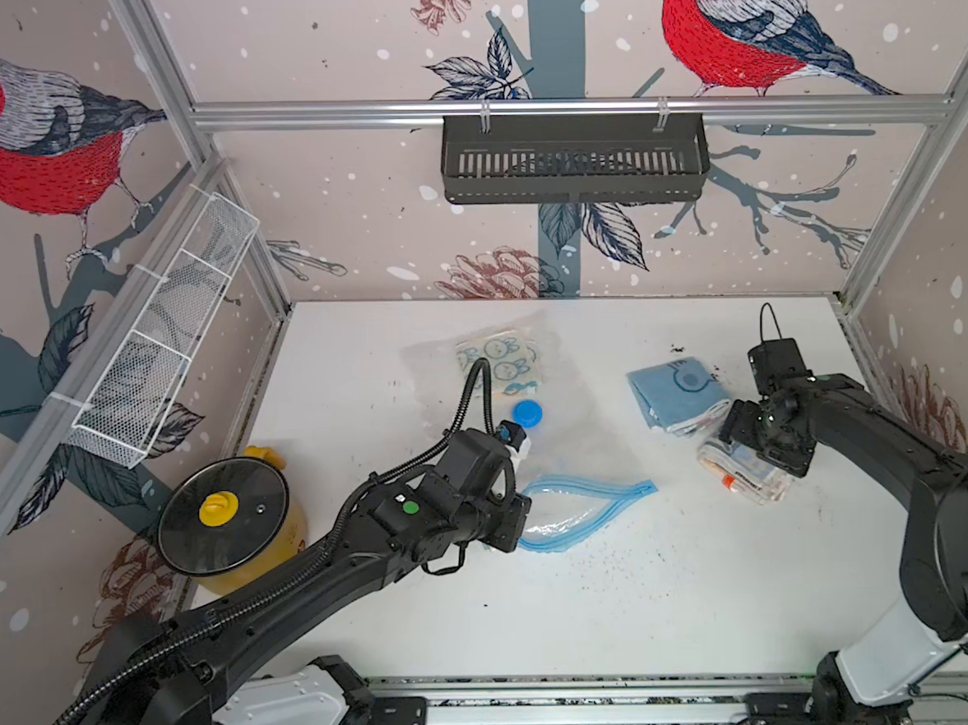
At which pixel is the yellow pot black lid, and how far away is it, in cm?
(223, 512), 79.1 cm
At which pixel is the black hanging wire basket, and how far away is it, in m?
(486, 159), 0.954 m
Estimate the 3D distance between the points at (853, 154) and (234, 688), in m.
1.130
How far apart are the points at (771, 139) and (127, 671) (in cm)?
106.8
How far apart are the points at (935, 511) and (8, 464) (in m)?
0.846
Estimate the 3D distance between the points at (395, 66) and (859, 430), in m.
0.807
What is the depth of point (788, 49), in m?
0.906
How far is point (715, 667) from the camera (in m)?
0.809
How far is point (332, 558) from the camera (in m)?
0.512
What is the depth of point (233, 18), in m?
0.856
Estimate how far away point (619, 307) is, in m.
1.234
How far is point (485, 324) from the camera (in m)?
1.200
